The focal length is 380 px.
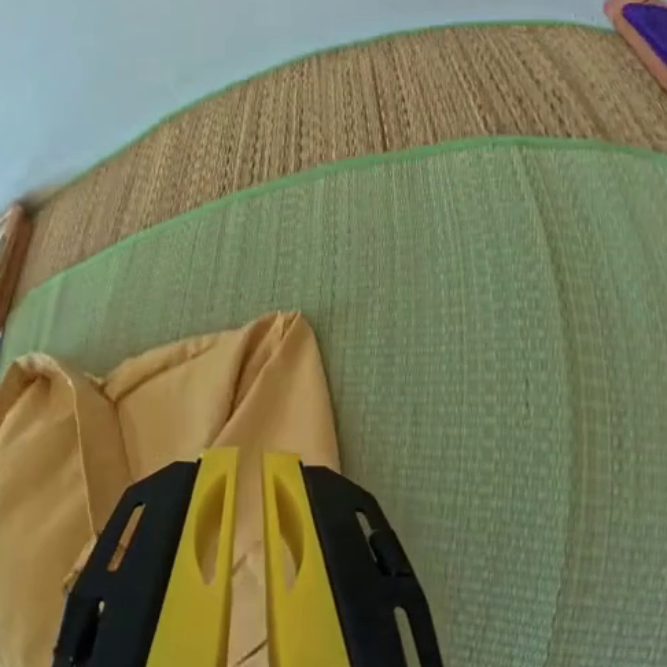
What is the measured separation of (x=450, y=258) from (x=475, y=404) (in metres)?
0.105

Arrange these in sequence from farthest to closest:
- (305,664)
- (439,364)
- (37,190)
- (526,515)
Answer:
(37,190) → (439,364) → (526,515) → (305,664)

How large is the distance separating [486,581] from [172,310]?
1.110 ft

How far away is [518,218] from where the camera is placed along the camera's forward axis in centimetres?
26.6

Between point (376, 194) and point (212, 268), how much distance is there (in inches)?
6.28

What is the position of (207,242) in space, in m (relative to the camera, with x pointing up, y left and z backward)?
(0.095, 0.118, -0.373)

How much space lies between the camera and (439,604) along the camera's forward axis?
0.577 feet

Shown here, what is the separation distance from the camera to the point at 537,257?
249 millimetres

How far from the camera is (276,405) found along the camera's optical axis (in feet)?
0.845

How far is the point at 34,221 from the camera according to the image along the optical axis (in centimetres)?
63.4

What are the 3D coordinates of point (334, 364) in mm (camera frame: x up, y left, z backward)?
(-21, -1, -268)

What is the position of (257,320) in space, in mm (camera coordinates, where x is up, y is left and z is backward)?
(11, 55, -286)

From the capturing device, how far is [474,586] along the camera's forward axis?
0.574 ft

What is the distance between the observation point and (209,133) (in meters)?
0.457

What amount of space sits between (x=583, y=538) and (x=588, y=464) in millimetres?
40

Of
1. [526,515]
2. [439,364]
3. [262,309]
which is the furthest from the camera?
[262,309]

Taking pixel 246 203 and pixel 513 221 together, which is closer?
pixel 513 221

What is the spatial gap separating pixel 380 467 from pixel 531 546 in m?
0.100

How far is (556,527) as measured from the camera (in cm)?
17.5

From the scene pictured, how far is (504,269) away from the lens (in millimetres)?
254

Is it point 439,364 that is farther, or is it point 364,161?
point 364,161

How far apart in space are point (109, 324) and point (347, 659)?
428mm

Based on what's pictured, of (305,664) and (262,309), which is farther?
(262,309)
